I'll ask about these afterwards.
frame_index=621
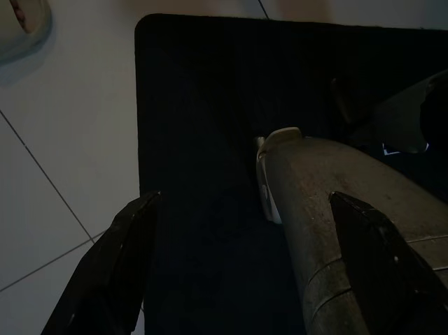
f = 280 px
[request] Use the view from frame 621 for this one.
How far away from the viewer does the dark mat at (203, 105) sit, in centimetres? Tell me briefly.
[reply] Depth: 59.6 cm.
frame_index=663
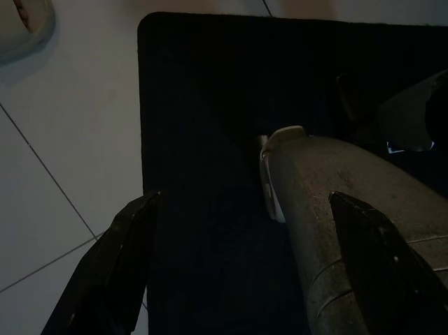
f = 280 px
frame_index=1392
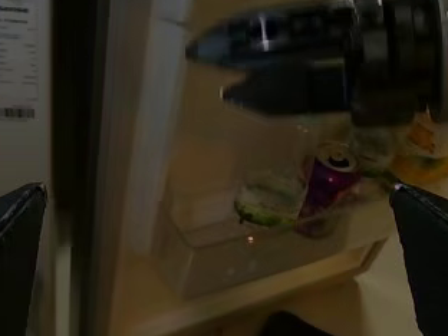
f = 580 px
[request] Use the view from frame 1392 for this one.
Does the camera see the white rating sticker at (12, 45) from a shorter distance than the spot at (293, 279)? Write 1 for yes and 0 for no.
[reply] 1
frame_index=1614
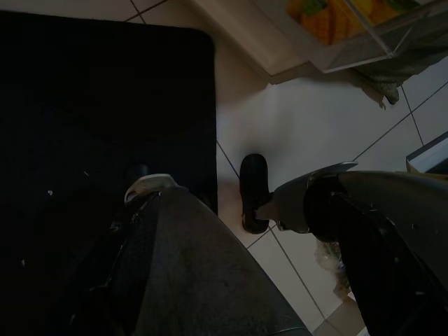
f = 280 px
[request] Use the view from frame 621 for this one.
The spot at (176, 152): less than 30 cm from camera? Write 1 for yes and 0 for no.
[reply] 0
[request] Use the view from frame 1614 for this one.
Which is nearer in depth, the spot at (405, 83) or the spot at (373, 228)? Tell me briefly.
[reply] The spot at (373, 228), it seems.
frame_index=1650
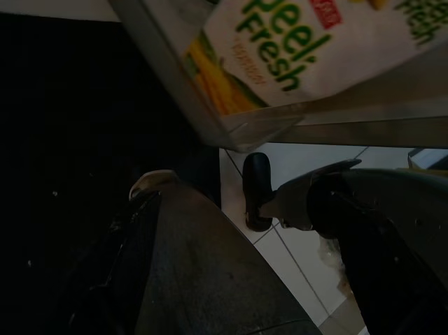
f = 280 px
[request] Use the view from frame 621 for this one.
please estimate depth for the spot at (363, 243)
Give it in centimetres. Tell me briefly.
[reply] Looks like 8.4 cm.
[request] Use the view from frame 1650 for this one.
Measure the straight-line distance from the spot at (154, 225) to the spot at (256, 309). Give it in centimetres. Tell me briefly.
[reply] Around 5.1 cm.
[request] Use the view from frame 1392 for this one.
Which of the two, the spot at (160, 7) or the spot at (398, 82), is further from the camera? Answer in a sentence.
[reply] The spot at (160, 7) is deeper.
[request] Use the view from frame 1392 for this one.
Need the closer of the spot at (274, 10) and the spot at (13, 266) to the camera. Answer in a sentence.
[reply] The spot at (13, 266) sits closer.
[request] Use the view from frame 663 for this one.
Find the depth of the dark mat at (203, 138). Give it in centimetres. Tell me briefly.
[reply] Estimated at 59.8 cm.
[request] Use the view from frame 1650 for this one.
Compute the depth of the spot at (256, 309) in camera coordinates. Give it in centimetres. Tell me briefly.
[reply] Maybe 10.8 cm.
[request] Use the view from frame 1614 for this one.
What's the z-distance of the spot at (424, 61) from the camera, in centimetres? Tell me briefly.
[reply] Maybe 64.4 cm.
